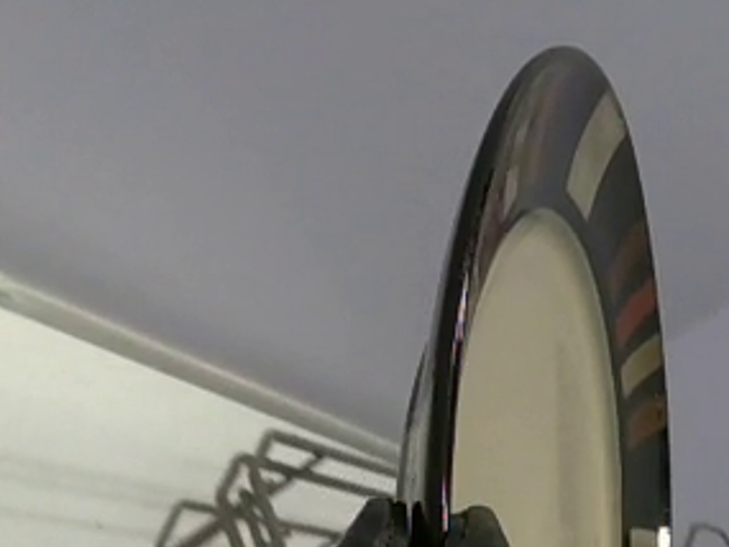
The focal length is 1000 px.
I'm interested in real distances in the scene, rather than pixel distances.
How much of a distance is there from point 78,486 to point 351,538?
485mm

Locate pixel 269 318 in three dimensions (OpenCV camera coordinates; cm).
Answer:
(-7.0, 3.5, 77.5)

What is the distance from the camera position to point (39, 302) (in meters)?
0.66

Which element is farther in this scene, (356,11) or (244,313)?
(244,313)

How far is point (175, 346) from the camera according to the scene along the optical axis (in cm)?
76.6

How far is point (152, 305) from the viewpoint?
72.7cm

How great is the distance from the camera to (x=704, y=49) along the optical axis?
692 mm

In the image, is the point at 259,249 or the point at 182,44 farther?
the point at 259,249

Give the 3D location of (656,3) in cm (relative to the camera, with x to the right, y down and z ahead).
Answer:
(18.7, -17.1, 64.9)

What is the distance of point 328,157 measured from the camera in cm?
67.1

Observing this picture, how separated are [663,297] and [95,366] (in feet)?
1.68

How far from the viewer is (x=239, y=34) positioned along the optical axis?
584mm

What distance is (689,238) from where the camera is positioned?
0.86 meters

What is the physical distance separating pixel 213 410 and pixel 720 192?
0.44 m

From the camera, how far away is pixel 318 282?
76.1 centimetres

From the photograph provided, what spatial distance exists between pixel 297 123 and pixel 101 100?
0.12 meters

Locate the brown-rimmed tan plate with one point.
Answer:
[551,397]

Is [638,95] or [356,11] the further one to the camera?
[638,95]
